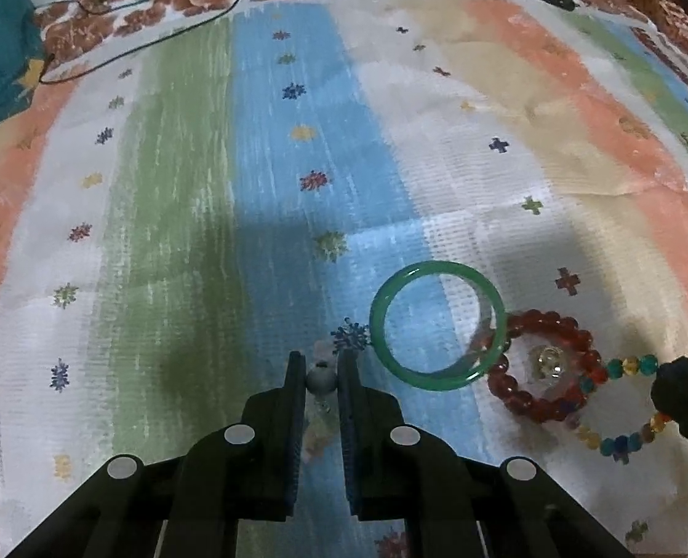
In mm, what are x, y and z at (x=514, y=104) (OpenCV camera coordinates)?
(159, -158, 296)

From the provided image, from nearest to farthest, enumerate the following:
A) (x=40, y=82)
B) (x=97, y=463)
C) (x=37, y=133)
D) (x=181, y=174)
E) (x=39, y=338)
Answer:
(x=97, y=463) < (x=39, y=338) < (x=181, y=174) < (x=37, y=133) < (x=40, y=82)

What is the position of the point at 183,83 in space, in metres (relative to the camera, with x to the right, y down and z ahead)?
(-0.161, -0.201, 0.324)

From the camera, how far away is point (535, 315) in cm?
20.0

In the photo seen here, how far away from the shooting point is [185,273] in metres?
0.23

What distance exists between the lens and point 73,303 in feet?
0.69

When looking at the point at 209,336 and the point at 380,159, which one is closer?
the point at 209,336

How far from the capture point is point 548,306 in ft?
0.68

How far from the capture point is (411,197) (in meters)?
0.24

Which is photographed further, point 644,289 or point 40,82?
point 40,82

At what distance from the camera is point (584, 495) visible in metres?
0.15

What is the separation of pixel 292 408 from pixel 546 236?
0.21m

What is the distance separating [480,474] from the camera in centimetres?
6.7

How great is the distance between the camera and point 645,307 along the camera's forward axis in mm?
201

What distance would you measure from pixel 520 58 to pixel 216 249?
1.245ft

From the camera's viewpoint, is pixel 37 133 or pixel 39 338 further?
pixel 37 133

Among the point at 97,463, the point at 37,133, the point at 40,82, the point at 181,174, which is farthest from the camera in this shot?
the point at 40,82

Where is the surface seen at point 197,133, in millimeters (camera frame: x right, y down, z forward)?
(-123, -124, 286)

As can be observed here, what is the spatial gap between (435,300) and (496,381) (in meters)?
0.06

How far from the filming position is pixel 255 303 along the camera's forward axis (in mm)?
216

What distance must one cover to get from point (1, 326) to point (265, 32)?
0.41 m

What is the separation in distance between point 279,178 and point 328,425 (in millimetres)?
169

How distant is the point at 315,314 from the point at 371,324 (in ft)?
0.10
